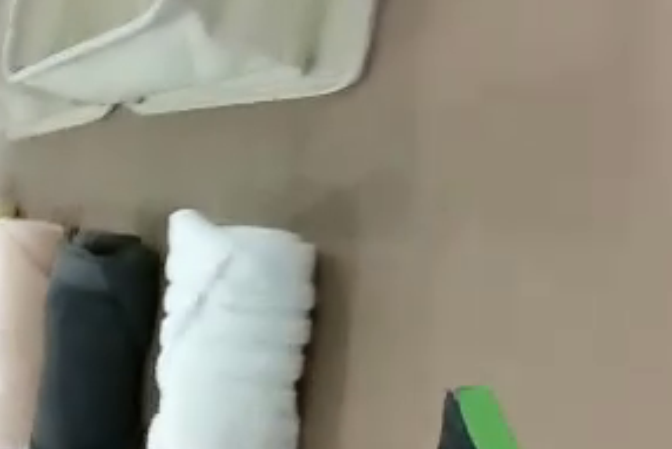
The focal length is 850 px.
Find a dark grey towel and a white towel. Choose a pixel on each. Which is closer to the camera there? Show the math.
Dark grey towel: at (104, 283), depth: about 58.5 cm
White towel: at (224, 436), depth: about 43.4 cm
Depths: 43.4 < 58.5
Answer: white towel
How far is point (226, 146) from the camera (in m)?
0.58
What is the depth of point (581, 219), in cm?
34.3
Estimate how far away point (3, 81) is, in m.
0.67
